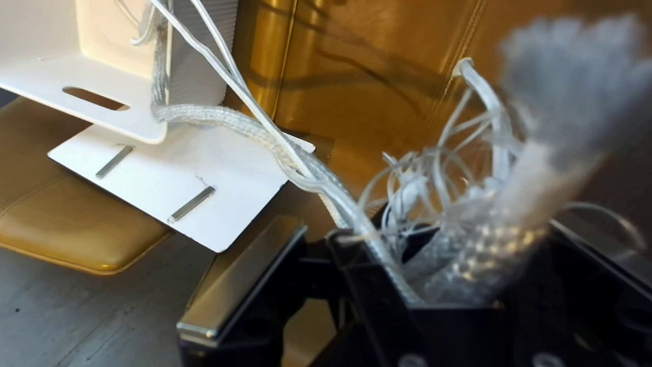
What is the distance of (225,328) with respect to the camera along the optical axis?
87mm

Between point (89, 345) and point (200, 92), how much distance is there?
1.278ft

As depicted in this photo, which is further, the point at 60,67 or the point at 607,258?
the point at 60,67

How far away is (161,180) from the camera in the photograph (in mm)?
463

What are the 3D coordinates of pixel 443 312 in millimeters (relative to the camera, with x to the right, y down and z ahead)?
(29, 32, 93)

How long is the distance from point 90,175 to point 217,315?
0.458 metres

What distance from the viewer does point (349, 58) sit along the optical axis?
1.642 feet

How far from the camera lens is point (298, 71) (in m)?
0.523

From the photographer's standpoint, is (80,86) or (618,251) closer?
(618,251)

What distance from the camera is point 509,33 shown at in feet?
1.463

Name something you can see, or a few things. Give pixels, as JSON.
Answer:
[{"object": "ropes", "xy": [326, 189]}]

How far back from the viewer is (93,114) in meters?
0.466

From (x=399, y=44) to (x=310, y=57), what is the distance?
0.392 feet

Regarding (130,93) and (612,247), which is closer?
(612,247)

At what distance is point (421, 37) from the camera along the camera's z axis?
0.470m

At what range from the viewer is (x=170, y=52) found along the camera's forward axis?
0.387m

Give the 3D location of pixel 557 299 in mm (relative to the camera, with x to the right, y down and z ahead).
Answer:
(54, 27, 87)

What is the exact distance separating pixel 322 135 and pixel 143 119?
243 mm
